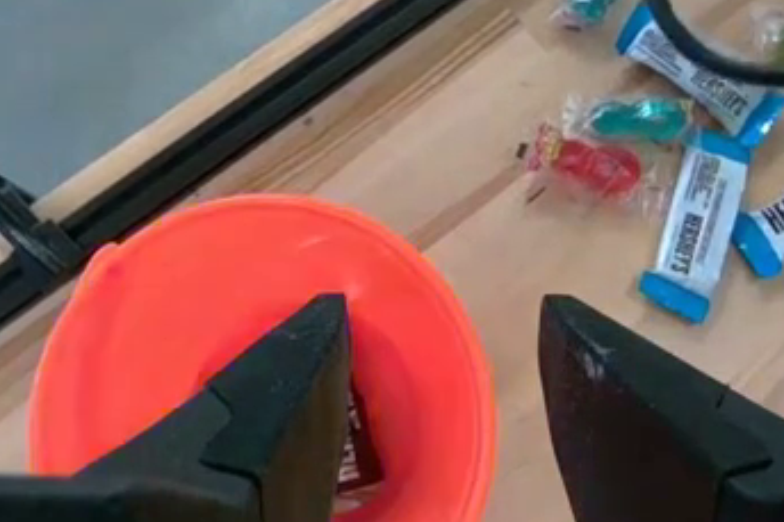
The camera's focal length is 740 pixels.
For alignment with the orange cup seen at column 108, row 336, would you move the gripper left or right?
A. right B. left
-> B
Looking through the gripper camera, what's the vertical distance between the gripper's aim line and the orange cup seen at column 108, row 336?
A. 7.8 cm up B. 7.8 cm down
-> B
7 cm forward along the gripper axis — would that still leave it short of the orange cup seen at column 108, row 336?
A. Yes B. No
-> A
